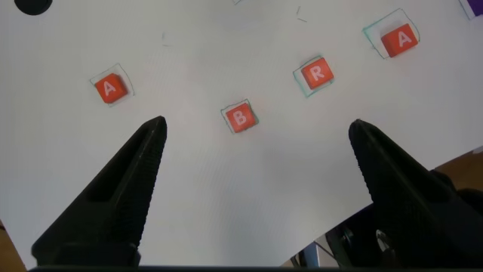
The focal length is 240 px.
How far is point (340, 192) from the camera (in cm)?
32.7
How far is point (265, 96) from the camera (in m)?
0.328
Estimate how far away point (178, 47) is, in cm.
33.2
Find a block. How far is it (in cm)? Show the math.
Location: (400, 41)
Endpoints: (394, 30), (405, 50)
Apparent size = √((405 − 394)² + (50 − 30)²) = 23 px
Real size ≈ 2.8 cm
Depth = focal length × real size ÷ apparent size = 240 × 2.8 ÷ 23 = 29.2 cm
